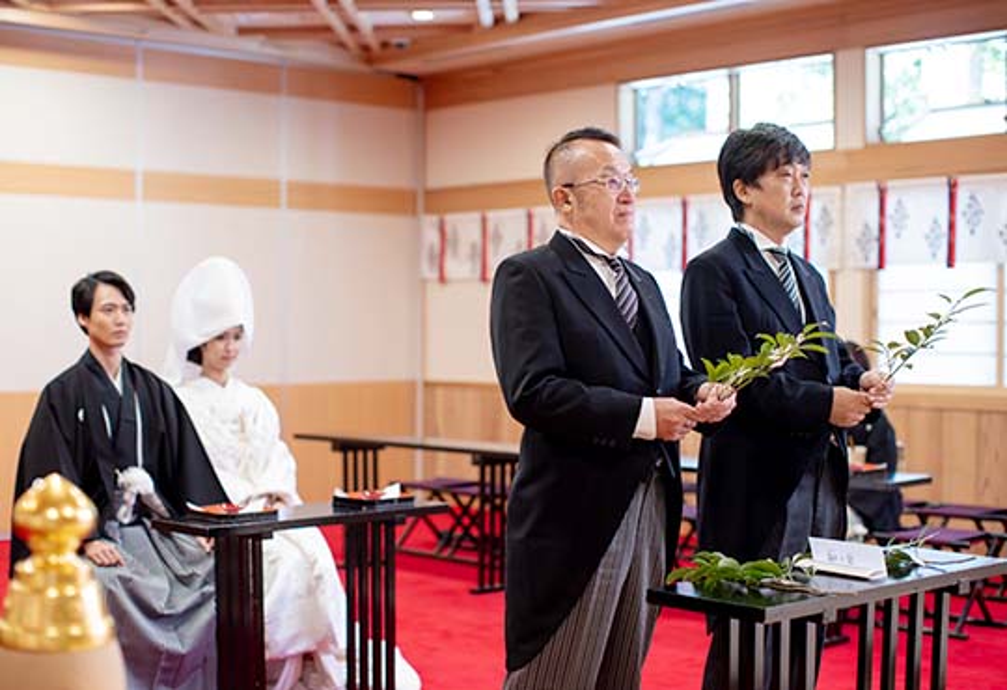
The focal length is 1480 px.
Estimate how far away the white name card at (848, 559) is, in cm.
299.2
